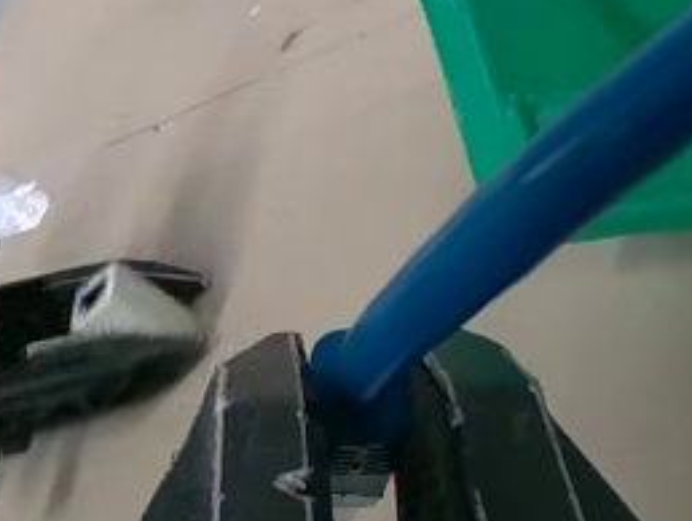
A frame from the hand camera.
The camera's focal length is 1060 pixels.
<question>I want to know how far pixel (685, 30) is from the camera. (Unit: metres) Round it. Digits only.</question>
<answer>0.06</answer>
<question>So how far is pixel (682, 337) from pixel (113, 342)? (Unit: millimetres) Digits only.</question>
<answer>179</answer>
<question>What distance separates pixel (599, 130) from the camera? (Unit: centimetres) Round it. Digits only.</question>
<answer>7</answer>
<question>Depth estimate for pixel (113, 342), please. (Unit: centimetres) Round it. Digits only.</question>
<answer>32</answer>
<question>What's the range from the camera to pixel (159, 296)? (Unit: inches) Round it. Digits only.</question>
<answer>13</answer>
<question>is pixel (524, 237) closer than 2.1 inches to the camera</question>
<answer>no</answer>
